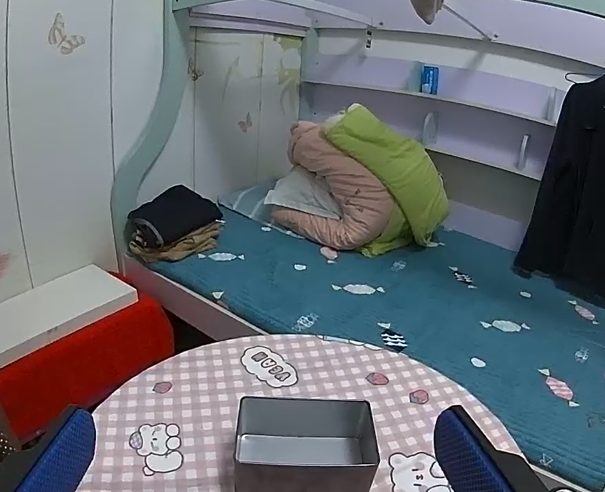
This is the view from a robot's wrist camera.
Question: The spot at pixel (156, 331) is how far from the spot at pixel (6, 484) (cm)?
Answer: Looks like 141.8 centimetres.

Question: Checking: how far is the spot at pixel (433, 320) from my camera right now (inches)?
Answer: The spot at pixel (433, 320) sits about 49.2 inches away.

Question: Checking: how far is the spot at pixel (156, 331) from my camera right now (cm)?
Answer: I'd say 138.7 centimetres.

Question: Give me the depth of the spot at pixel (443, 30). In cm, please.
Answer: 170.8 centimetres from the camera.

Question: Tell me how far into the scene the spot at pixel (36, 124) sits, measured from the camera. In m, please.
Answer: 1.171 metres from the camera.

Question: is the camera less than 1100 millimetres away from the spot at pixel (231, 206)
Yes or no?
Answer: no

